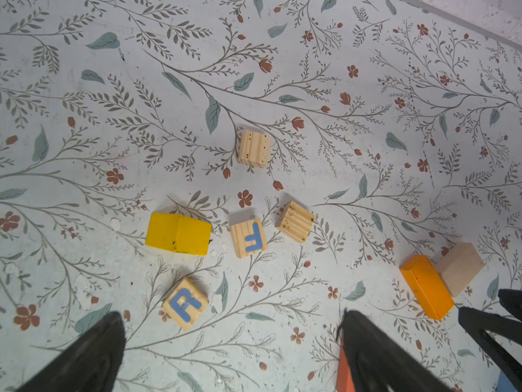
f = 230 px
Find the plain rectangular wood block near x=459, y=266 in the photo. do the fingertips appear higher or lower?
The fingertips are lower in the photo.
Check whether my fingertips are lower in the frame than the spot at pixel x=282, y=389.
No.
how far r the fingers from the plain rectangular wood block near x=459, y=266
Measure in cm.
Estimated at 30.5 cm.
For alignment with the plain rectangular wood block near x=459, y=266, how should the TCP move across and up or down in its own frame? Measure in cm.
Shift 25.5 cm right and 10.1 cm down.
